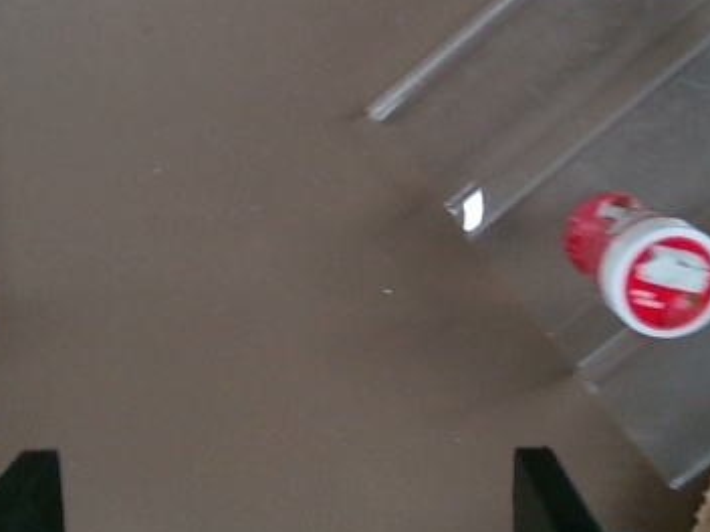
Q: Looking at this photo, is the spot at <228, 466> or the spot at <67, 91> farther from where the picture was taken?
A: the spot at <228, 466>
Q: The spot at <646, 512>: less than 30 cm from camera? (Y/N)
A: N
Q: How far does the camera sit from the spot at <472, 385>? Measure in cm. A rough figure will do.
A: 56 cm
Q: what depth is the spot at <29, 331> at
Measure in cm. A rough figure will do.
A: 54 cm
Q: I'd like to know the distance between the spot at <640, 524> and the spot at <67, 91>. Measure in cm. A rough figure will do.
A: 51 cm
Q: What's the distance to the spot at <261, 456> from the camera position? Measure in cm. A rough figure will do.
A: 57 cm
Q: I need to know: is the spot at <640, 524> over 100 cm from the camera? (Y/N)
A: N
